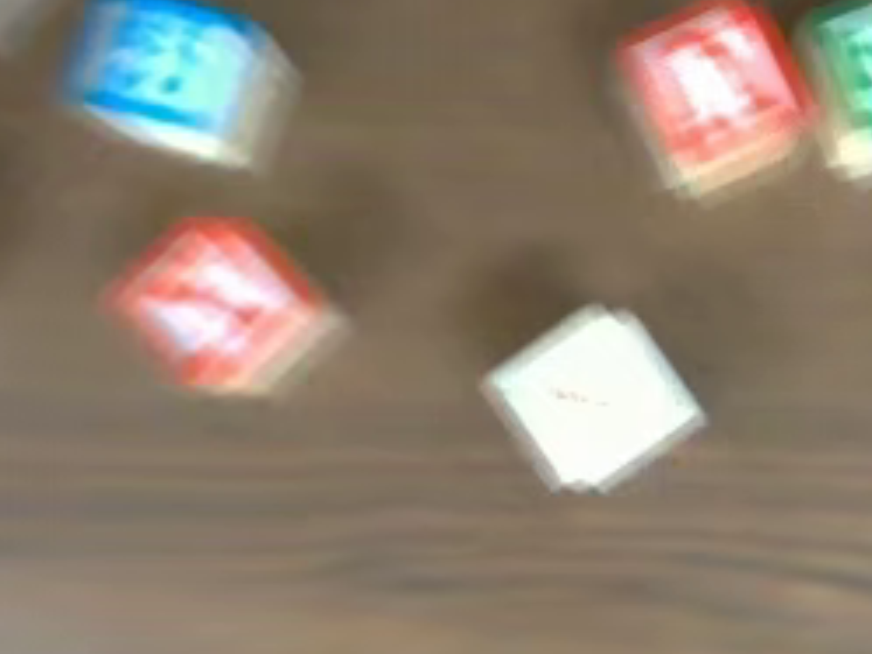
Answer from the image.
Measured end to end, the blue cube at [176, 78] is approximately 0.050 m.
To grasp the blue cube at [176, 78], the gripper must open about 0.035 m.
Measured from the camera, the red-edged block at [716, 89] is 0.260 m away.
The depth of the blue cube at [176, 78] is 0.271 m.
